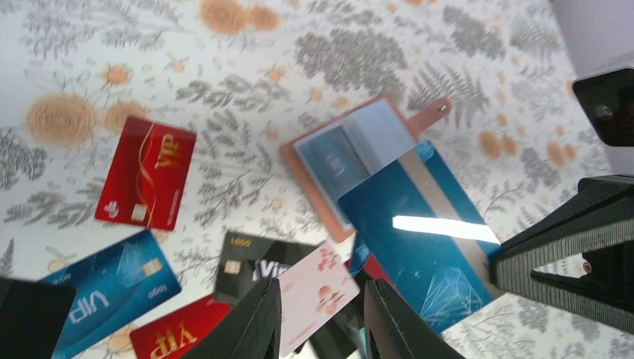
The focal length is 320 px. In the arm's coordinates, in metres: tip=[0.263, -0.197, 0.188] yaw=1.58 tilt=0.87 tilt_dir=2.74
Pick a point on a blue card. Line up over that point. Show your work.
Blue card: at (122, 280)
Where the gripper would land: (226, 294)
Offset right in the picture ≈ -0.072 m
Offset up in the picture ≈ 0.010 m
Picture right, in the arm's axes = (cos(yaw), sin(yaw)) = (cos(1.58), sin(1.58)) = (-0.009, 1.000)
Picture up, in the arm's axes = (-sin(yaw), cos(yaw)) = (-1.000, -0.009)
Move = offset right × picture right + offset up × picture up = -0.072 × (-0.009, 1.000) + 0.010 × (-1.000, -0.009) = (-0.009, -0.072) m
Goal = tip + move = (0.263, -0.197) + (-0.009, -0.072) = (0.254, -0.269) m
Length of the move = √((-0.009)² + (-0.072)²) = 0.073 m
Lined up already (within 0.02 m)? 0.073 ≥ 0.02, so no
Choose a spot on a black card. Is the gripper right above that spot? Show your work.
Black card: at (256, 257)
Where the gripper would land: (226, 294)
Offset right in the picture ≈ 0.022 m
Offset up in the picture ≈ 0.028 m
Picture right, in the arm's axes = (cos(yaw), sin(yaw)) = (cos(1.58), sin(1.58)) = (-0.009, 1.000)
Picture up, in the arm's axes = (-sin(yaw), cos(yaw)) = (-1.000, -0.009)
Move = offset right × picture right + offset up × picture up = 0.022 × (-0.009, 1.000) + 0.028 × (-1.000, -0.009) = (-0.028, 0.022) m
Goal = tip + move = (0.263, -0.197) + (-0.028, 0.022) = (0.235, -0.175) m
Length of the move = √((-0.028)² + 0.022²) = 0.036 m
Lined up (within 0.02 m)? 0.036 ≥ 0.02, so no
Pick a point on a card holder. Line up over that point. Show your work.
Card holder: at (333, 157)
Where the gripper would land: (226, 294)
Offset right in the picture ≈ 0.088 m
Offset up in the picture ≈ 0.124 m
Picture right, in the arm's axes = (cos(yaw), sin(yaw)) = (cos(1.58), sin(1.58)) = (-0.009, 1.000)
Picture up, in the arm's axes = (-sin(yaw), cos(yaw)) = (-1.000, -0.009)
Move = offset right × picture right + offset up × picture up = 0.088 × (-0.009, 1.000) + 0.124 × (-1.000, -0.009) = (-0.125, 0.087) m
Goal = tip + move = (0.263, -0.197) + (-0.125, 0.087) = (0.138, -0.110) m
Length of the move = √((-0.125)² + 0.087²) = 0.152 m
Lined up already (within 0.02 m)? 0.152 ≥ 0.02, so no
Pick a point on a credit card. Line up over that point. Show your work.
Credit card: at (141, 194)
Where the gripper would land: (226, 294)
Offset right in the picture ≈ -0.069 m
Offset up in the picture ≈ 0.071 m
Picture right, in the arm's axes = (cos(yaw), sin(yaw)) = (cos(1.58), sin(1.58)) = (-0.009, 1.000)
Picture up, in the arm's axes = (-sin(yaw), cos(yaw)) = (-1.000, -0.009)
Move = offset right × picture right + offset up × picture up = -0.069 × (-0.009, 1.000) + 0.071 × (-1.000, -0.009) = (-0.070, -0.070) m
Goal = tip + move = (0.263, -0.197) + (-0.070, -0.070) = (0.193, -0.267) m
Length of the move = √((-0.070)² + (-0.070)²) = 0.099 m
Lined up already (within 0.02 m)? 0.099 ≥ 0.02, so no
